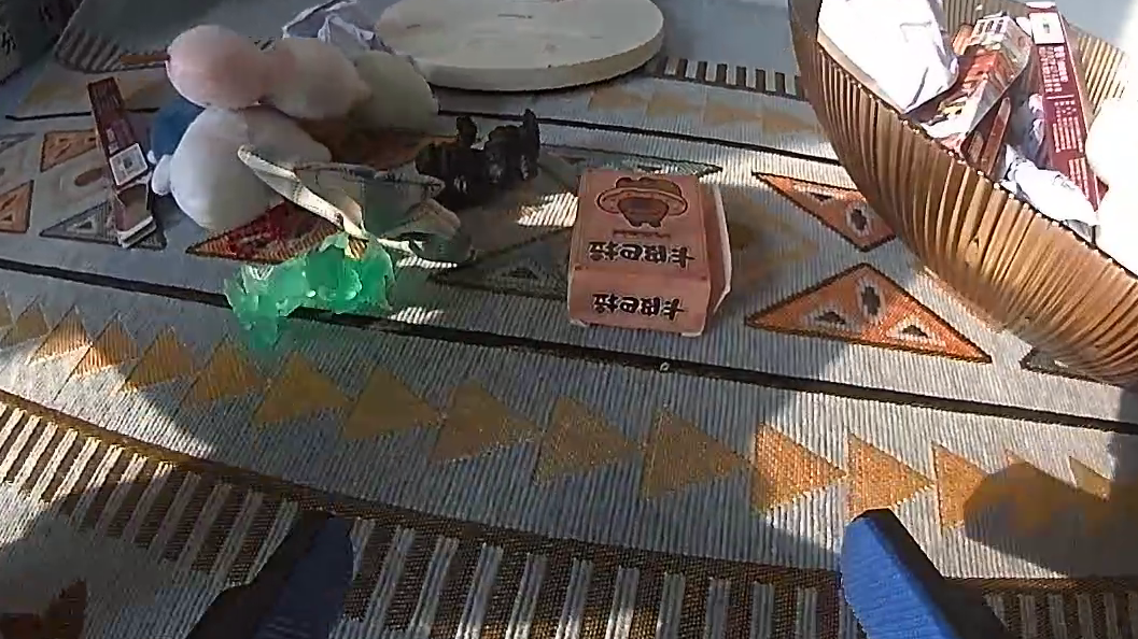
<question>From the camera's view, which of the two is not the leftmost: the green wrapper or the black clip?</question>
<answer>The black clip.</answer>
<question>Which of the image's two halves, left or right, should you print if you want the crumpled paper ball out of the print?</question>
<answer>Right.</answer>
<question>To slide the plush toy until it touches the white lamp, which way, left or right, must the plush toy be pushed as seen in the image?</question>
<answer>Right.</answer>
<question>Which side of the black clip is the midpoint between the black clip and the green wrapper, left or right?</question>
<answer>Left.</answer>
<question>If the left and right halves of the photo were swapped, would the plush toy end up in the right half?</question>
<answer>Yes.</answer>
